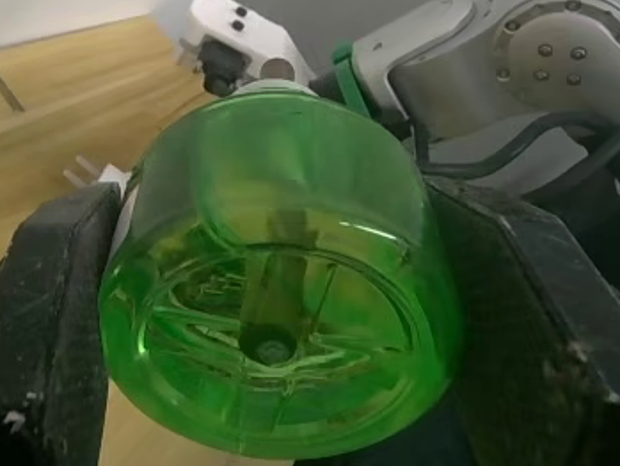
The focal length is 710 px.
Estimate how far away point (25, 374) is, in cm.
6.0
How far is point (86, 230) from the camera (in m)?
0.081
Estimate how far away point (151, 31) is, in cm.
61.2
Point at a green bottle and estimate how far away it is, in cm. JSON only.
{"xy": [279, 312], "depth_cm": 8.0}
